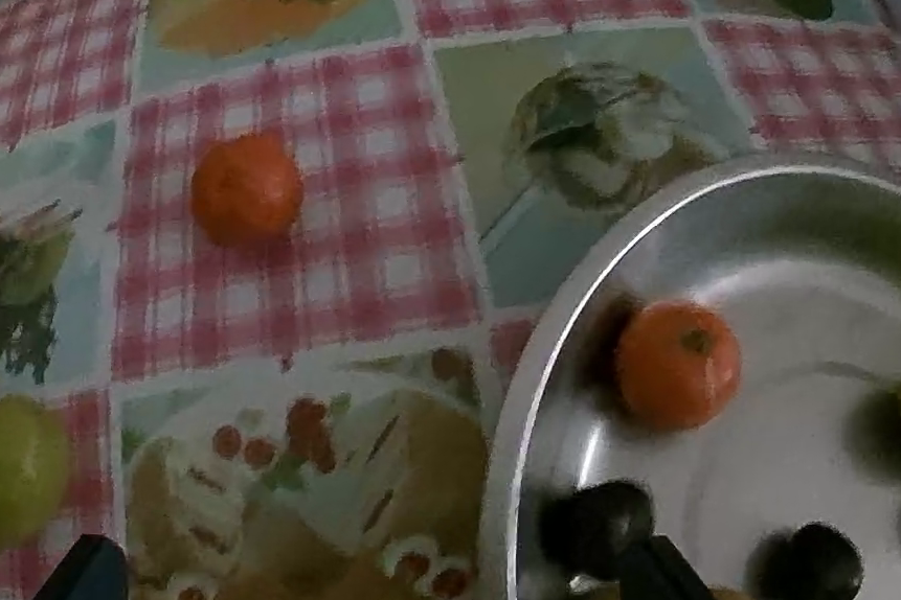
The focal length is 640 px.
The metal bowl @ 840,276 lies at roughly 0.175 metres from the camera.
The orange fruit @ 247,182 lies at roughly 0.186 metres from the camera.
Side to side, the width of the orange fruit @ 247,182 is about 0.035 metres.
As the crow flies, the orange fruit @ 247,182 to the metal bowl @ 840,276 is 0.200 metres.
